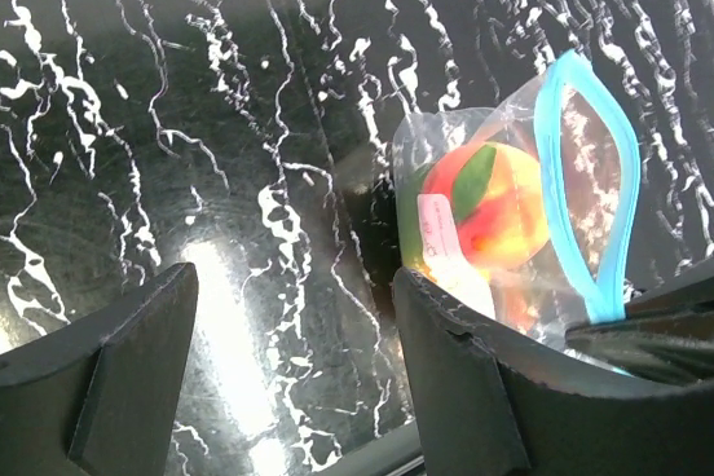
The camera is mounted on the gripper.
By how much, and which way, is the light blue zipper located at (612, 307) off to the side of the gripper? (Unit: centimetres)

14.9 cm right.

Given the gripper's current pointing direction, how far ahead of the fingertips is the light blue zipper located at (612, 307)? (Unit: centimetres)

Approx. 3.9 cm.

